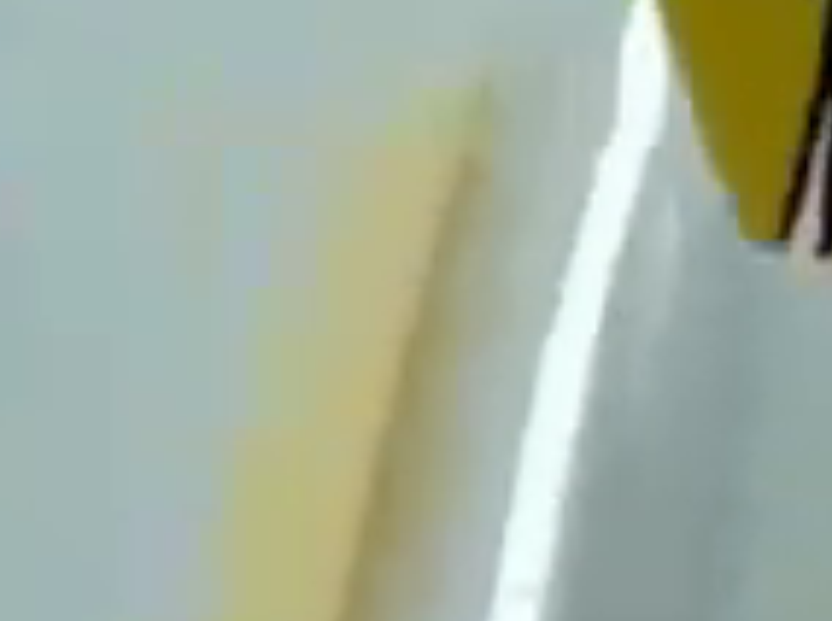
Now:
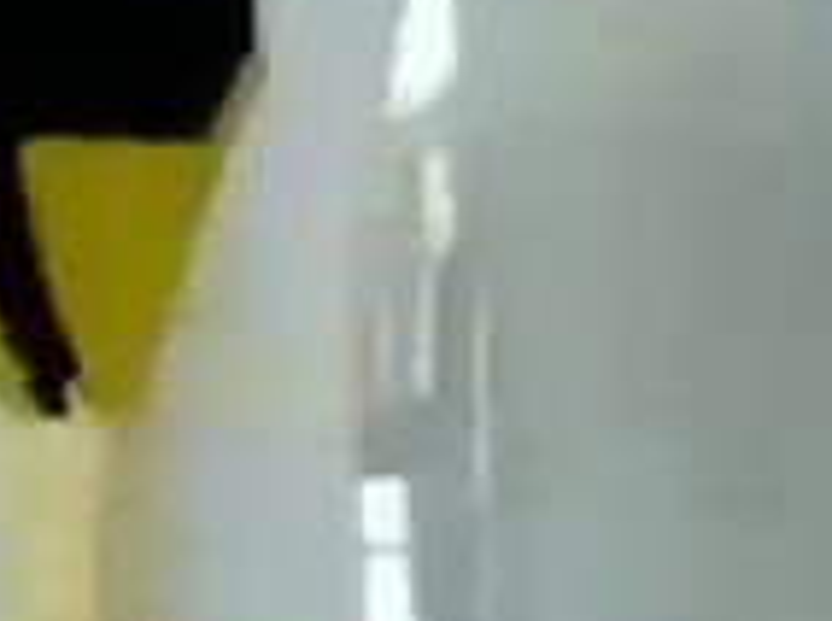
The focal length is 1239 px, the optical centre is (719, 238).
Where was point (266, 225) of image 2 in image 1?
[544, 225]
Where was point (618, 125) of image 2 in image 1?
out of view
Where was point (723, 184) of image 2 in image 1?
out of view
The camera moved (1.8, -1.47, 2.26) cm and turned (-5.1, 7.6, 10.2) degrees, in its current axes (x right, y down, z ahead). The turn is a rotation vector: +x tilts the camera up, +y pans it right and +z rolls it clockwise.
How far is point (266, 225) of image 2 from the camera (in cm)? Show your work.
Match in image 1: (544, 225)
Lens distortion: too large to triangulate
Estimated depth ≈ 26.0 cm
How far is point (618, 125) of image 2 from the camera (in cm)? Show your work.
Match in image 1: out of view, so can't triangulate
Estimated depth ≈ 25.7 cm
